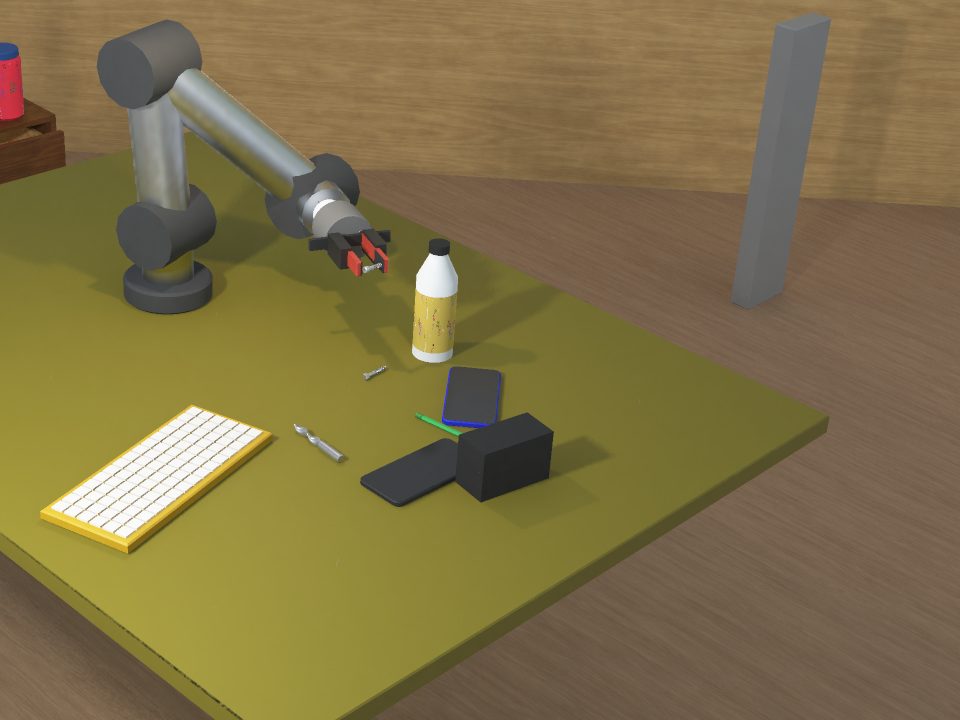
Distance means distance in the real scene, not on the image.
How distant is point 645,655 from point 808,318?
159.5 centimetres

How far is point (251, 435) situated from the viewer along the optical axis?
215.3 cm

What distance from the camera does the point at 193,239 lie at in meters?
2.443

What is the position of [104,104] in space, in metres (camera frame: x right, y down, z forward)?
(-1.156, -0.787, 5.108)

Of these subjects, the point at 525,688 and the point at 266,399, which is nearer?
the point at 266,399

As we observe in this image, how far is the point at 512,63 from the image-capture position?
16.585ft

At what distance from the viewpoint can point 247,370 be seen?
2333 millimetres

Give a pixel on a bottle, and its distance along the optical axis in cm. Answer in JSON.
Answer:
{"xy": [435, 305], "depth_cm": 234.6}

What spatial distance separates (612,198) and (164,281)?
112.92 inches

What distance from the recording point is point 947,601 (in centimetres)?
344.1

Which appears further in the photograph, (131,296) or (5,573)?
(5,573)

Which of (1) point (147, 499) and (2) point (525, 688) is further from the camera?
(2) point (525, 688)

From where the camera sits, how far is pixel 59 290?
2503 millimetres

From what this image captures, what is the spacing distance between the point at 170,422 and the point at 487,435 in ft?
1.387

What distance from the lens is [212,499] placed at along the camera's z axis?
2.049 meters

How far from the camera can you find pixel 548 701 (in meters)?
3.078

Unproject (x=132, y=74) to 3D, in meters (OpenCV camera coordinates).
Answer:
(-0.482, -0.396, 2.300)

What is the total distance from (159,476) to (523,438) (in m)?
0.456
